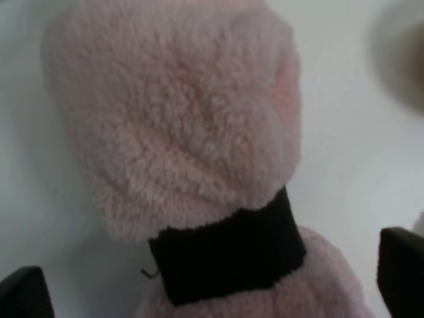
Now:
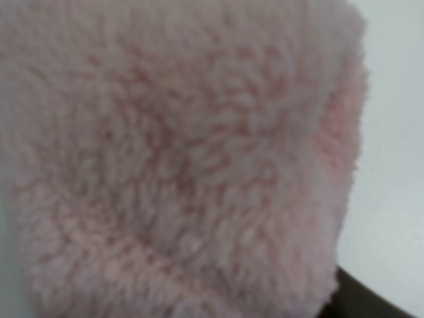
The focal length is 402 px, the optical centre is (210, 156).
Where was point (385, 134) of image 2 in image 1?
[325, 115]
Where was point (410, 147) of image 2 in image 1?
[344, 125]
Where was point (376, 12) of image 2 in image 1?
[319, 23]
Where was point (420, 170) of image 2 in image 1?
[352, 142]
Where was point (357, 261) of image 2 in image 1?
[304, 210]
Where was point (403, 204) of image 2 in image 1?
[339, 168]
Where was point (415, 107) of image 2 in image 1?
[348, 95]
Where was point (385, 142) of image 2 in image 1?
[325, 122]
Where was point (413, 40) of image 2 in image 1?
[347, 44]
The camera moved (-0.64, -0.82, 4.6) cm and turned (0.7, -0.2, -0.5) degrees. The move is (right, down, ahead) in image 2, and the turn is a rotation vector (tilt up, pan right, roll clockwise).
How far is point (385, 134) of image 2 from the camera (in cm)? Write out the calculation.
Match in image 1: (325, 115)
Lens distortion: small
Without the rotation = (325, 115) rotated by (-0.7, 0.2, 0.5) degrees = (327, 121)
Parallax in x = 327 - 385 = -58 px
Pixels from centre = 327 - 210 = 117 px
Depth = (focal length * move right - pixels from centre * move ahead) / parallax = (402 * (-0.64) - 117 * 4.6) / (-58) = (-257.28 - 538.2) / (-58) = -795.48 / (-58) = 13.7 cm
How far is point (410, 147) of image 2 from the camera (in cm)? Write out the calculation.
Match in image 1: (344, 125)
Lens distortion: small
Without the rotation = (344, 125) rotated by (-0.7, 0.2, 0.5) degrees = (346, 131)
Parallax in x = 346 - 410 = -64 px
Pixels from centre = 346 - 210 = 136 px
Depth = (focal length * move right - pixels from centre * move ahead) / parallax = (402 * (-0.64) - 136 * 4.6) / (-64) = (-257.28 - 625.6) / (-64) = -882.88 / (-64) = 13.8 cm
